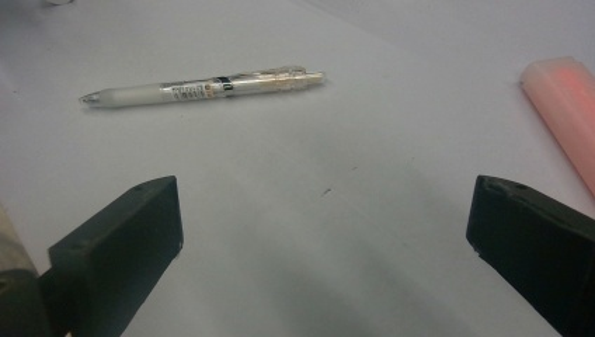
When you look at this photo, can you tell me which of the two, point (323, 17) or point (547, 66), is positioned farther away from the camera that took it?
point (323, 17)
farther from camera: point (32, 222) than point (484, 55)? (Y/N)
N
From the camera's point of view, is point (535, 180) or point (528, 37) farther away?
point (528, 37)
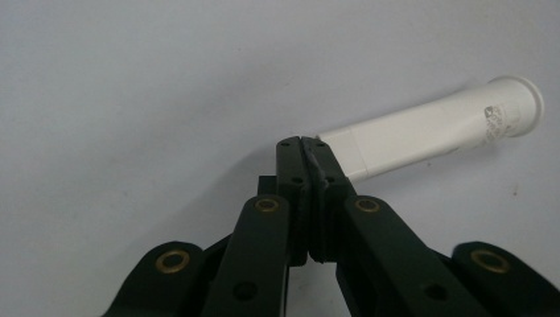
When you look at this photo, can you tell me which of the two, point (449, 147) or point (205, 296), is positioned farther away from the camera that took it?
point (449, 147)
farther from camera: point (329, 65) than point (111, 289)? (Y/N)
Y
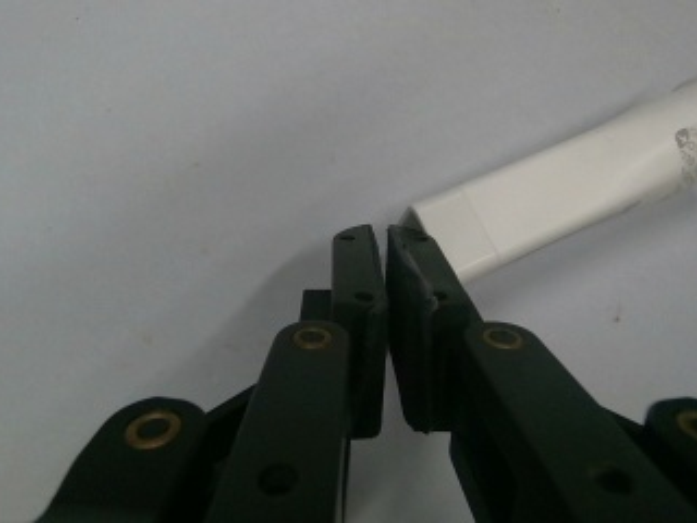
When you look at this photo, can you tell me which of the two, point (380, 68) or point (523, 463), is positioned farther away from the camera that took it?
point (380, 68)
